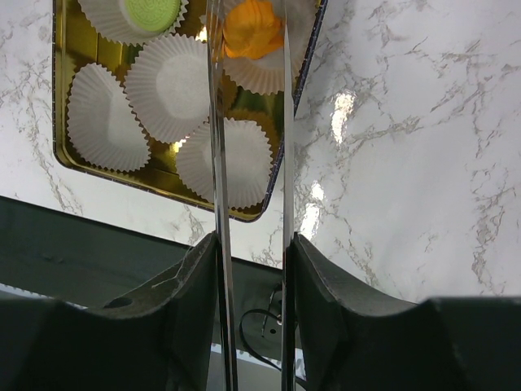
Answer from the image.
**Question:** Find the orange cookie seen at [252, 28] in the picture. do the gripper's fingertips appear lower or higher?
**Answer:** lower

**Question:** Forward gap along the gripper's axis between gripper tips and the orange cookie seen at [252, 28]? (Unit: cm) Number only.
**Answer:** 10.6

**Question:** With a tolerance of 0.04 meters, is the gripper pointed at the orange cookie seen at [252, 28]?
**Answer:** no

